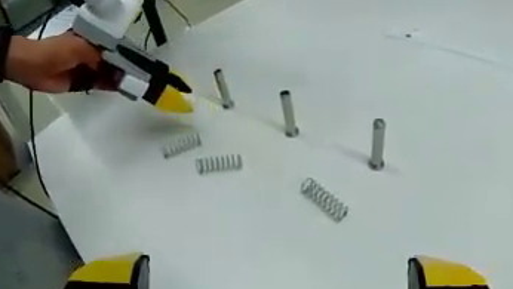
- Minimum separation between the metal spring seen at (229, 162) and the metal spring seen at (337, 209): 0.077 meters
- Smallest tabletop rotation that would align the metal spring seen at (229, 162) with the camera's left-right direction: 1°
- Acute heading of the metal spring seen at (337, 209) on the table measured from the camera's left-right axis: 55°
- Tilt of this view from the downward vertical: 48°
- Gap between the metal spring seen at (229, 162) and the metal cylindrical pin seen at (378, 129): 0.137 meters
